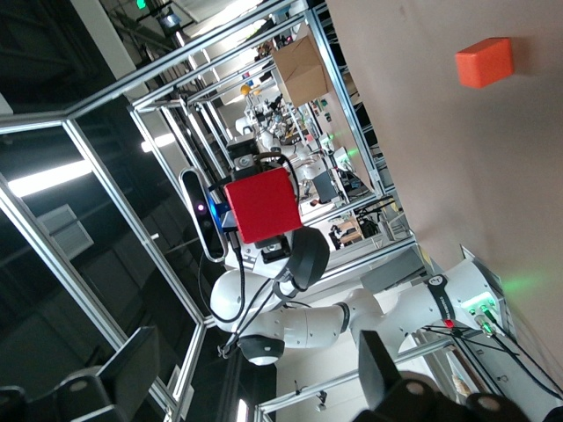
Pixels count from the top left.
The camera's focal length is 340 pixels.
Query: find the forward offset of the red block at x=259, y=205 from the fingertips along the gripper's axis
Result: about 13.3cm
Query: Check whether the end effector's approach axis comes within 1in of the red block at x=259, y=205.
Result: no
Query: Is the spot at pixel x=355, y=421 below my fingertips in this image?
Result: yes
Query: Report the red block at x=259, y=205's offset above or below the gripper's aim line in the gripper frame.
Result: up by 5.1cm
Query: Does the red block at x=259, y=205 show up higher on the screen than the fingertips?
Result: yes
